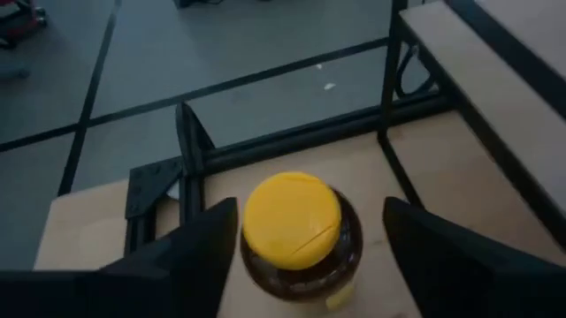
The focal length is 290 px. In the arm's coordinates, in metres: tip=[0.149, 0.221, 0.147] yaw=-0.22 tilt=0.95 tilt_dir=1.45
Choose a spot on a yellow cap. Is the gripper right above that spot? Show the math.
Yellow cap: pixel (292, 211)
Where the gripper would land: (311, 211)
Offset right in the image ≈ -0.006 m
Offset up in the image ≈ -0.004 m
Image right, in the arm's axes = (cos(yaw), sin(yaw)) = (cos(-0.22), sin(-0.22)) = (0.976, -0.218)
Image up, in the arm's axes = (-sin(yaw), cos(yaw)) = (0.218, 0.976)
Move = offset right × image right + offset up × image up = -0.006 × (0.976, -0.218) + (-0.004) × (0.218, 0.976) = (-0.007, -0.003) m
Target = tip + move = (0.149, 0.221) + (-0.007, -0.003) = (0.142, 0.218) m
Distance to move = √((-0.007)² + (-0.003)²) = 0.008 m
Lined up (within 0.02 m)? 0.008 < 0.02, so yes
